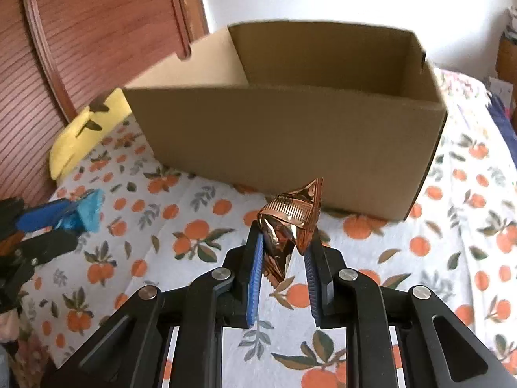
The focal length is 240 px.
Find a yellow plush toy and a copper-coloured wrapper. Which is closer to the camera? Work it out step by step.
Yellow plush toy: pixel (97, 120), depth ~ 53.5 cm
Copper-coloured wrapper: pixel (288, 219), depth ~ 10.6 cm
Depths: 10.6 < 53.5
Answer: copper-coloured wrapper
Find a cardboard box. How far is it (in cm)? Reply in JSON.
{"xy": [270, 106], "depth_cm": 16.4}
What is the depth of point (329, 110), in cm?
15.0
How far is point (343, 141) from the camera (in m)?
0.164
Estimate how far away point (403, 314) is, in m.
0.063
